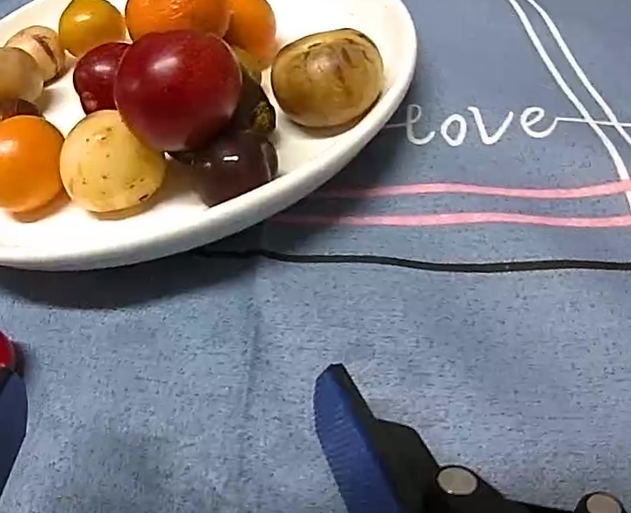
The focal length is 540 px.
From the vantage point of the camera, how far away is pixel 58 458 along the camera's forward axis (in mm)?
138

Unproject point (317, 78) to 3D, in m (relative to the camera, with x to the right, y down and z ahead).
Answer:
(0.002, -0.063, 0.187)

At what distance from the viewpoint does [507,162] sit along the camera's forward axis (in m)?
0.198

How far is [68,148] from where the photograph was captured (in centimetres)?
17.3

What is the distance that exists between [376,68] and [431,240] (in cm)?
6.7

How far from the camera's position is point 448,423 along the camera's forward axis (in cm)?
14.0

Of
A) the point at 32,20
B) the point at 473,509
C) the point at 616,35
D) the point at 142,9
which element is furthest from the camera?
the point at 32,20

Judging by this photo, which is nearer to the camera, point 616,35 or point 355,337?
point 355,337

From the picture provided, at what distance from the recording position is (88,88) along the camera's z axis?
0.663ft

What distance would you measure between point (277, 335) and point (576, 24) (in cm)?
23.7

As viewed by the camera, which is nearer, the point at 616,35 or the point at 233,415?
the point at 233,415

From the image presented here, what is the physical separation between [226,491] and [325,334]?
0.177 ft

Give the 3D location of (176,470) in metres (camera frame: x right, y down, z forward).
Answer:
(-0.035, 0.059, 0.136)

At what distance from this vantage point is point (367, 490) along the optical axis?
0.090 metres

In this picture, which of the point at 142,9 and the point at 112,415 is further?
the point at 142,9

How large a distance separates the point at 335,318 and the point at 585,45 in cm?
20.2

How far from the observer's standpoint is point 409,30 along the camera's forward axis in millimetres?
209

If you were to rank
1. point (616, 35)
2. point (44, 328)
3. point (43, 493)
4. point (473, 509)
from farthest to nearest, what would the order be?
point (616, 35) → point (44, 328) → point (43, 493) → point (473, 509)

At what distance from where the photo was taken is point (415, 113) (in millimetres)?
222

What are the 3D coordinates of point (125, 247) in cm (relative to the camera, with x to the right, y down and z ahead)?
(-5.3, -0.2, 14.4)

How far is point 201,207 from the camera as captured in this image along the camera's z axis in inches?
7.48

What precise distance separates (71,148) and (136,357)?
77mm

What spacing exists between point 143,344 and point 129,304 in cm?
1.7
